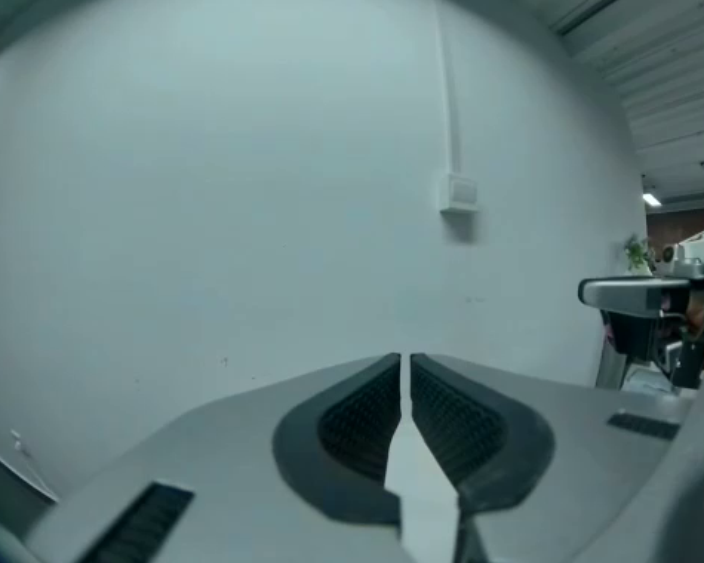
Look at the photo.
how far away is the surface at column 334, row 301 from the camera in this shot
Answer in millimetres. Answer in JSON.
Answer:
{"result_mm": 475}
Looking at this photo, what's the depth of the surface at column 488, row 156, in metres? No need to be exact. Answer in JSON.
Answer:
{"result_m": 0.49}
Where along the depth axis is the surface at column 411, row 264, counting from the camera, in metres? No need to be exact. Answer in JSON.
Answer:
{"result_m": 0.49}
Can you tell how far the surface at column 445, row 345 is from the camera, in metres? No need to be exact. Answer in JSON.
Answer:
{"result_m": 0.53}
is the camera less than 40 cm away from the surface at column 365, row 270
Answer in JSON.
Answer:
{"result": false}
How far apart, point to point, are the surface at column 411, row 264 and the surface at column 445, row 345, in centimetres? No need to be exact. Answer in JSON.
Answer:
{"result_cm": 23}
